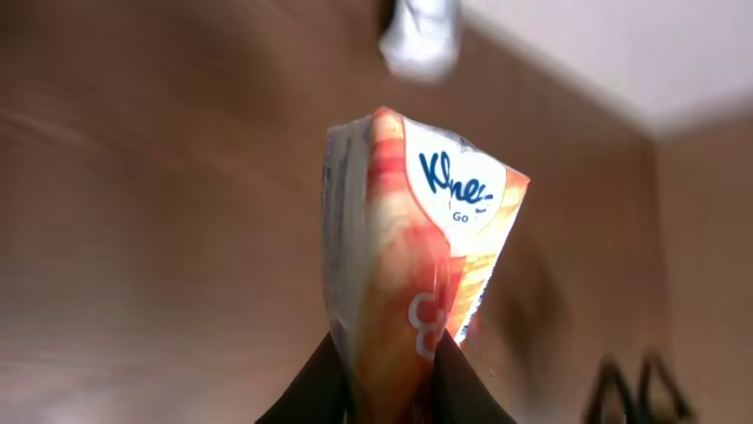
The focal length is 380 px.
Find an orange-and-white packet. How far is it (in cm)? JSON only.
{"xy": [421, 198], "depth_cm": 7.3}
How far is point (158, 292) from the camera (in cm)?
33.8
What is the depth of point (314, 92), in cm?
45.2
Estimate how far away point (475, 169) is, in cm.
8.4
